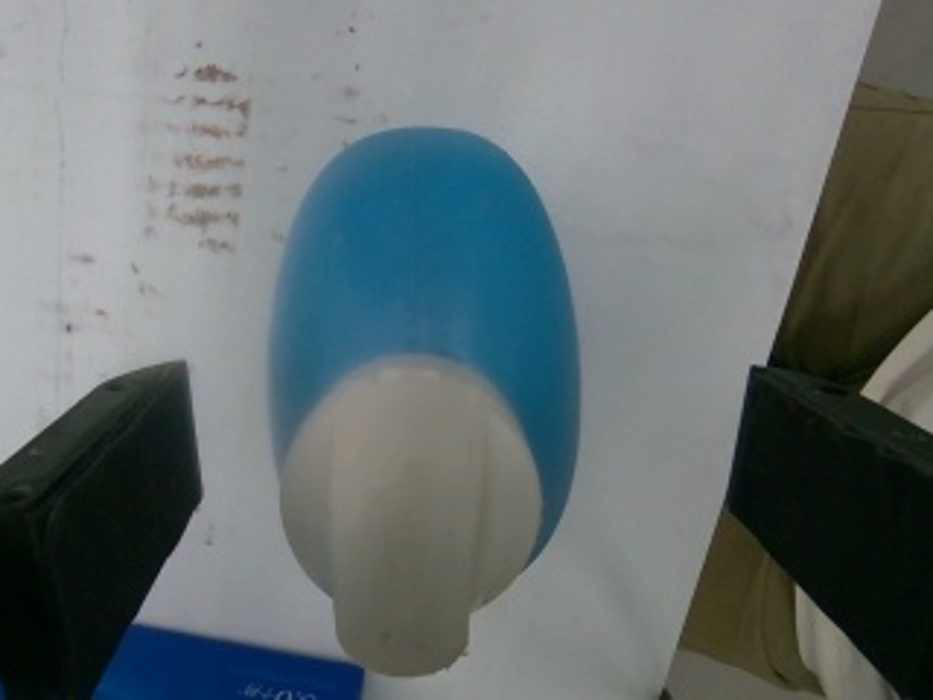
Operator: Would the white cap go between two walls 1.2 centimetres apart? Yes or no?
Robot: no
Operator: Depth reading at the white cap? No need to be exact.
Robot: approx. 6 centimetres
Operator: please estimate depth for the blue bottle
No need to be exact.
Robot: approx. 8 centimetres
